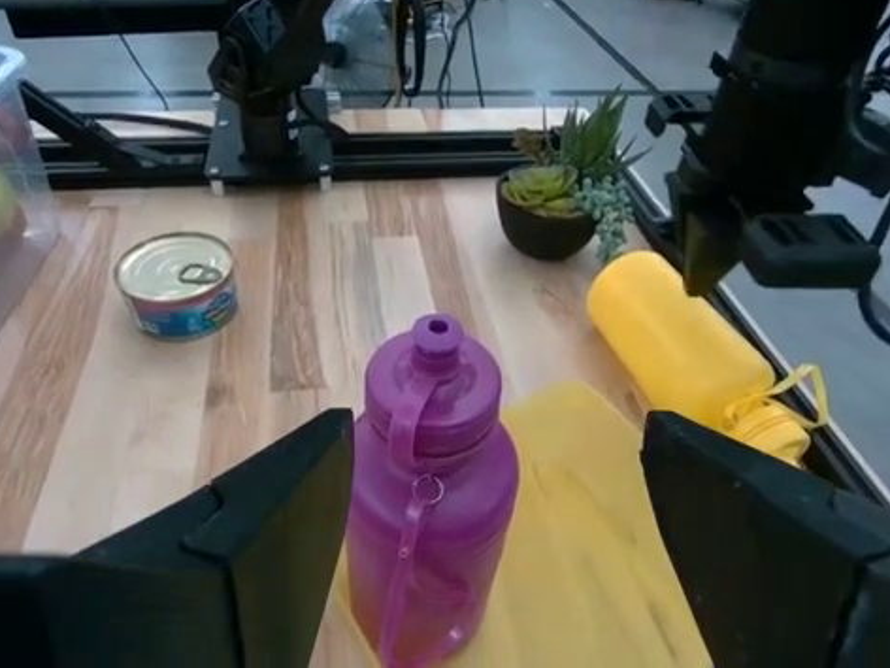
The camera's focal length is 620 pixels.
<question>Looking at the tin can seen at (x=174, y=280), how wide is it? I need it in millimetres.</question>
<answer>Approximately 77 millimetres.</answer>
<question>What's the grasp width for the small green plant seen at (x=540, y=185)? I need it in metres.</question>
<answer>Approximately 0.060 metres.</answer>
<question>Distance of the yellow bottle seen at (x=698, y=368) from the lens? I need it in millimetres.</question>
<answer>Approximately 400 millimetres.</answer>
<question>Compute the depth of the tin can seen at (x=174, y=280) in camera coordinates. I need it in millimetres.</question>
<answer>Approximately 457 millimetres.</answer>
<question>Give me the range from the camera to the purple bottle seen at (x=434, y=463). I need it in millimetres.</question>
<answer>Approximately 205 millimetres.</answer>
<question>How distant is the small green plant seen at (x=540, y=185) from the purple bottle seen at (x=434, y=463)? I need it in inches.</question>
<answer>Approximately 14.8 inches.</answer>
